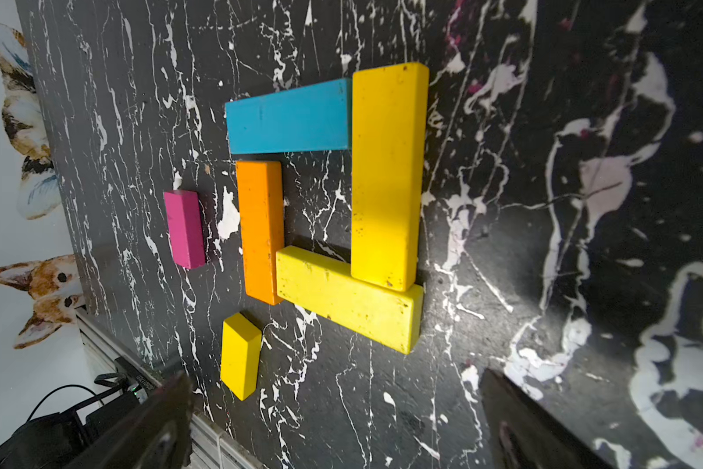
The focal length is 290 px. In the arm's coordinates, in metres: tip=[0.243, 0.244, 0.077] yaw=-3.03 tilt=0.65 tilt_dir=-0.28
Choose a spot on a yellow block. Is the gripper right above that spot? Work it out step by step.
Yellow block: pixel (380, 312)
Where the gripper would land: (406, 315)
Gap right in the image ≈ -0.013 m
Gap up in the image ≈ -0.004 m
Image right, in the arm's axes = (cos(yaw), sin(yaw)) = (cos(-3.03), sin(-3.03)) = (-0.994, -0.111)
Image up, in the arm's axes = (-sin(yaw), cos(yaw)) = (0.111, -0.994)
Move = gap right · image right + gap up · image up = -0.013 · (-0.994, -0.111) + (-0.004) · (0.111, -0.994) = (0.012, 0.005) m
Goal = tip + move = (0.243, 0.244) + (0.012, 0.005) = (0.255, 0.249) m
Length of the move = √(0.012² + 0.005²) = 0.013 m
Lined up (within 0.02 m)? 0.013 < 0.02, so yes
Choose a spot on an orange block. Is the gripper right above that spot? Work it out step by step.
Orange block: pixel (257, 175)
Where the gripper would land: (406, 315)
Gap right in the image ≈ -0.098 m
Gap up in the image ≈ 0.053 m
Image right, in the arm's axes = (cos(yaw), sin(yaw)) = (cos(-3.03), sin(-3.03)) = (-0.994, -0.111)
Image up, in the arm's axes = (-sin(yaw), cos(yaw)) = (0.111, -0.994)
Move = gap right · image right + gap up · image up = -0.098 · (-0.994, -0.111) + 0.053 · (0.111, -0.994) = (0.103, -0.042) m
Goal = tip + move = (0.243, 0.244) + (0.103, -0.042) = (0.346, 0.202) m
Length of the move = √(0.103² + (-0.042)²) = 0.111 m
Lined up (within 0.02 m)? 0.111 ≥ 0.02, so no
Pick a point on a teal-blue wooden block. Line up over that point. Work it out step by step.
Teal-blue wooden block: pixel (298, 119)
Where the gripper would land: (406, 315)
Gap right in the image ≈ -0.062 m
Gap up in the image ≈ 0.082 m
Image right, in the arm's axes = (cos(yaw), sin(yaw)) = (cos(-3.03), sin(-3.03)) = (-0.994, -0.111)
Image up, in the arm's axes = (-sin(yaw), cos(yaw)) = (0.111, -0.994)
Move = gap right · image right + gap up · image up = -0.062 · (-0.994, -0.111) + 0.082 · (0.111, -0.994) = (0.071, -0.075) m
Goal = tip + move = (0.243, 0.244) + (0.071, -0.075) = (0.314, 0.169) m
Length of the move = √(0.071² + (-0.075)²) = 0.103 m
Lined up already (within 0.02 m)? 0.103 ≥ 0.02, so no
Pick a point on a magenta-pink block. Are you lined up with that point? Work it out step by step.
Magenta-pink block: pixel (181, 201)
Where the gripper would land: (406, 315)
Gap right in the image ≈ -0.192 m
Gap up in the image ≈ 0.029 m
Image right, in the arm's axes = (cos(yaw), sin(yaw)) = (cos(-3.03), sin(-3.03)) = (-0.994, -0.111)
Image up, in the arm's axes = (-sin(yaw), cos(yaw)) = (0.111, -0.994)
Move = gap right · image right + gap up · image up = -0.192 · (-0.994, -0.111) + 0.029 · (0.111, -0.994) = (0.194, -0.008) m
Goal = tip + move = (0.243, 0.244) + (0.194, -0.008) = (0.437, 0.236) m
Length of the move = √(0.194² + (-0.008)²) = 0.194 m
Lined up (within 0.02 m)? 0.194 ≥ 0.02, so no
